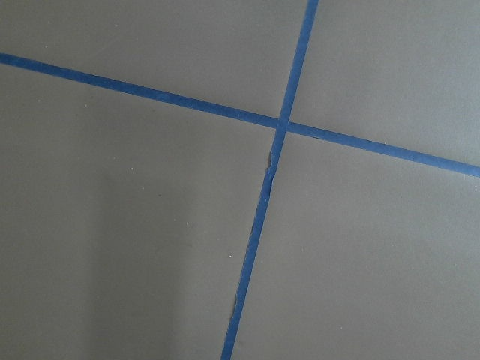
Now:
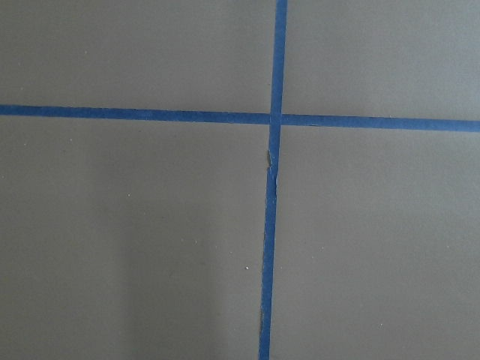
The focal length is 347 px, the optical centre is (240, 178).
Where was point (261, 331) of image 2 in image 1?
[231, 317]
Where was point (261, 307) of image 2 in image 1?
[236, 295]
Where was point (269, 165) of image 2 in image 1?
[269, 166]
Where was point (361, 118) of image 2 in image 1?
[358, 140]
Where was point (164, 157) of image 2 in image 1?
[172, 140]
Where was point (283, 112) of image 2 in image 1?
[290, 119]
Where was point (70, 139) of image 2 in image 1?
[84, 105]
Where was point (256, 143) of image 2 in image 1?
[261, 143]
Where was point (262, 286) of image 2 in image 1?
[241, 276]
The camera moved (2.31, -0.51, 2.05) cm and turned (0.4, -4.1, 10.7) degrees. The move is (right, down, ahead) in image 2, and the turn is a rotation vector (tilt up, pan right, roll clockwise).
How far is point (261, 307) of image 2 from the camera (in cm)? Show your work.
Match in image 1: (236, 295)
Lens distortion: small
With the camera's turn undone = (236, 295) rotated by (-0.4, 4.1, -10.7) degrees = (283, 295)
Disparity in x = 283 - 261 = 22 px
Pixels from centre = 283 - 240 = 43 px
Depth = (focal length · move right - pixels from centre · move ahead) / disparity = (347 · 2.31 - 43 · 2.05) / 22 = (801.57 - 88.15) / 22 = 713.42 / 22 = 32.4 cm
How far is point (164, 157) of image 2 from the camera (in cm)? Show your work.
Match in image 1: (172, 140)
Lens distortion: small
With the camera's turn undone = (172, 140) rotated by (-0.4, 4.1, -10.7) degrees = (192, 154)
Disparity in x = 192 - 164 = 28 px
Pixels from centre = 192 - 240 = -48 px
Depth = (focal length · move right - pixels from centre · move ahead) / disparity = (347 · 2.31 - (-48) · 2.05) / 28 = (801.57 - (-98.4)) / 28 = 899.97 / 28 = 32.1 cm
